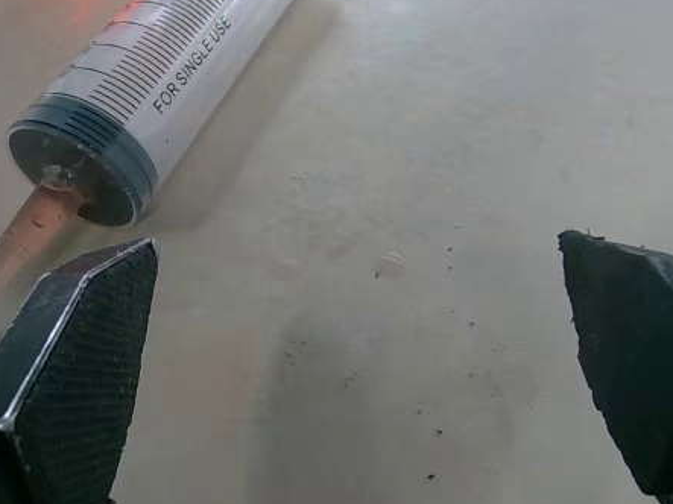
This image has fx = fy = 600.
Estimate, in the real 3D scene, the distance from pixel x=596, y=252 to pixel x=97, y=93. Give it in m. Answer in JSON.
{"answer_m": 0.115}

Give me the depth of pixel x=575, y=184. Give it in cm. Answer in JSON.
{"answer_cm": 15.7}

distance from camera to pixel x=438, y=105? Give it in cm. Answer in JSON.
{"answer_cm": 17.6}

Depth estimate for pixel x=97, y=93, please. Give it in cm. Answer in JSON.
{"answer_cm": 14.0}

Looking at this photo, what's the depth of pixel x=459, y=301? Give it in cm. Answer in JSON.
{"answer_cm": 14.0}

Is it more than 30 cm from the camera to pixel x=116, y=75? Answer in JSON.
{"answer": false}

